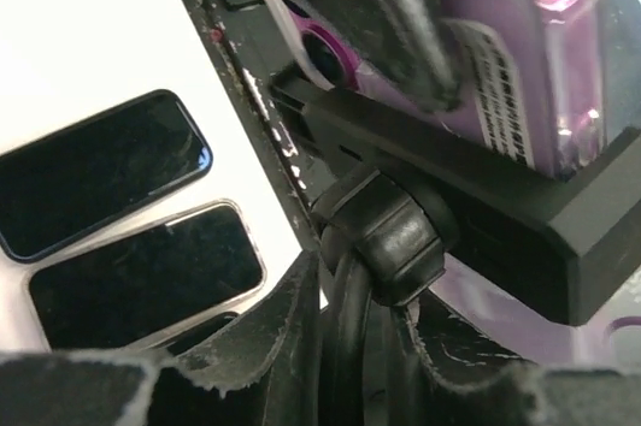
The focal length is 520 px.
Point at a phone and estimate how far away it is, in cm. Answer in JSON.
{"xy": [57, 188], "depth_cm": 35.5}
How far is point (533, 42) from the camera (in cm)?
6.0
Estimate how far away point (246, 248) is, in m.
0.385
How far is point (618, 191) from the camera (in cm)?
7.3
